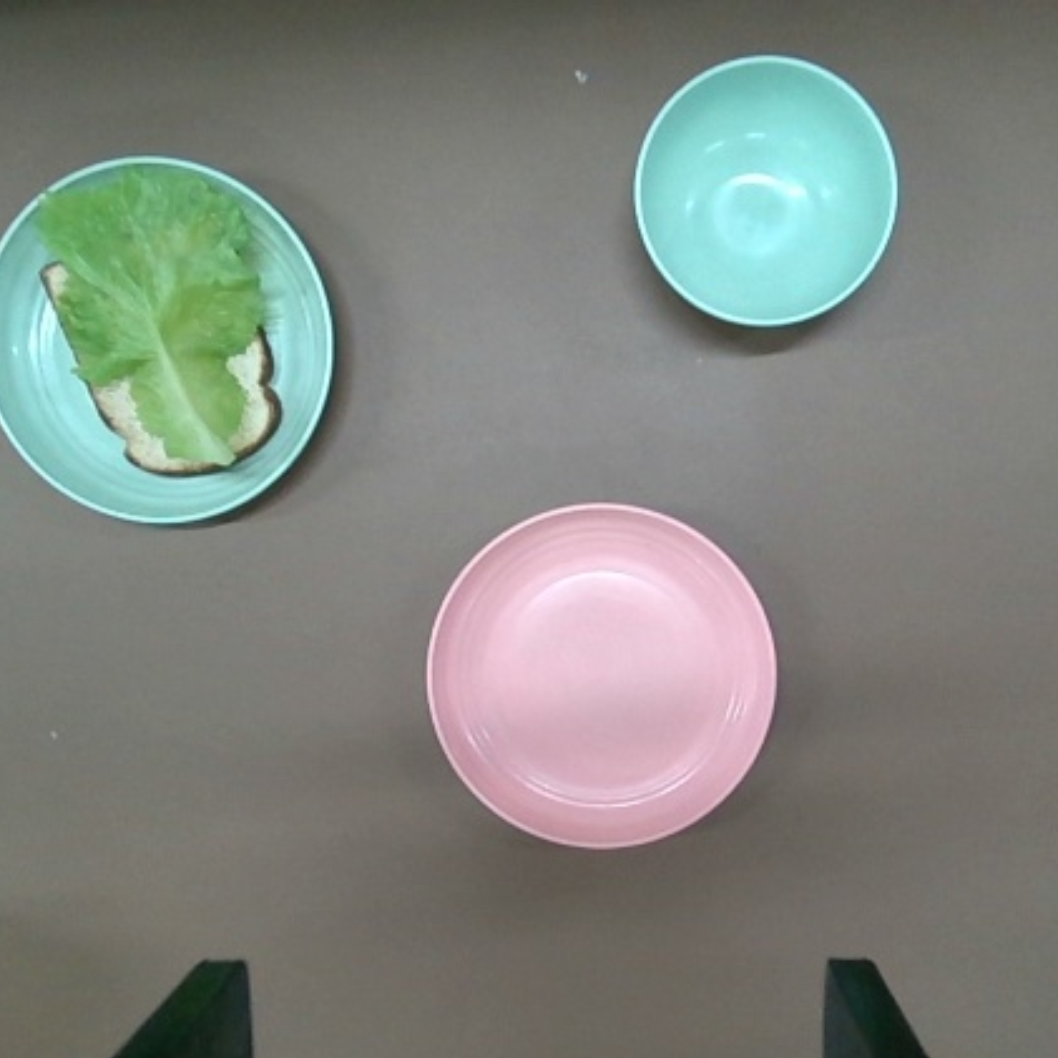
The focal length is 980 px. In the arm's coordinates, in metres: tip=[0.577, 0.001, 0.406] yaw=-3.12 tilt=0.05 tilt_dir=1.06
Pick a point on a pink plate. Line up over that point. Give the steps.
Pink plate: pixel (601, 667)
Where the gripper would land: (600, 630)
Error right in the image ≈ 0.001 m
Error up in the image ≈ -0.022 m
Image right, in the arm's axes = (cos(yaw), sin(yaw)) = (cos(-3.12), sin(-3.12)) = (-1.000, -0.022)
Image up, in the arm's axes = (-sin(yaw), cos(yaw)) = (0.022, -1.000)
Move = error right · image right + error up · image up = 0.001 · (-1.000, -0.022) + (-0.022) · (0.022, -1.000) = (-0.001, 0.022) m
Goal = tip + move = (0.577, 0.001) + (-0.001, 0.022) = (0.576, 0.023) m
Distance to move = √((-0.001)² + 0.022²) = 0.022 m
Lined up already (within 0.02 m)? 0.022 ≥ 0.02, so no
